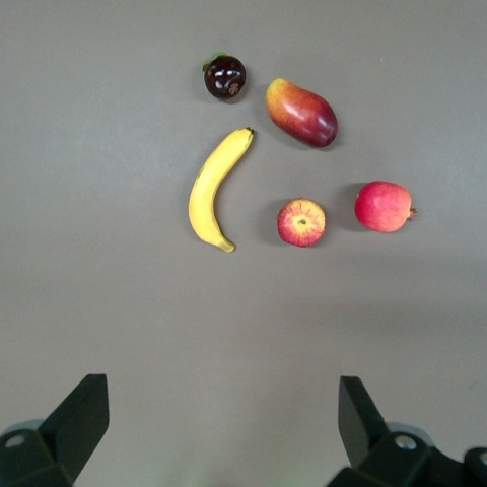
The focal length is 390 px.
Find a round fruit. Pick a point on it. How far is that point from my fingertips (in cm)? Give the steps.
Where the fingertips would meet: pixel (223, 396), depth ≈ 16.4 cm
Round fruit: pixel (383, 203), depth ≈ 54.9 cm
Forward = object depth - fingertip depth = 54.9 - 16.4 = 38.5 cm
Right of the fingertips ≈ 19.9 cm
Down from the fingertips ≈ -12.4 cm
Straight-line distance = sqrt(forward^2 + right^2 + down^2) = sqrt(38.5^2 + 19.9^2 + (-12.4)^2) = 45.1 cm
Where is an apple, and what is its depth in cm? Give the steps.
Pixel: (301, 217)
Opposite edges: (301, 198), (301, 247)
Apparent size = 247 - 198 = 49 px
Real size ≈ 7.0 cm
Depth = focal length * real size / apparent size = 390 * 7.0 / 49 = 55.7 cm
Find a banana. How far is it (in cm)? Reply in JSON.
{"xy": [234, 146], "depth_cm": 58.3}
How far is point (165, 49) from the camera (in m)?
0.606
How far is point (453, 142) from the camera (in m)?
0.597
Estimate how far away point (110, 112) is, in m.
0.623
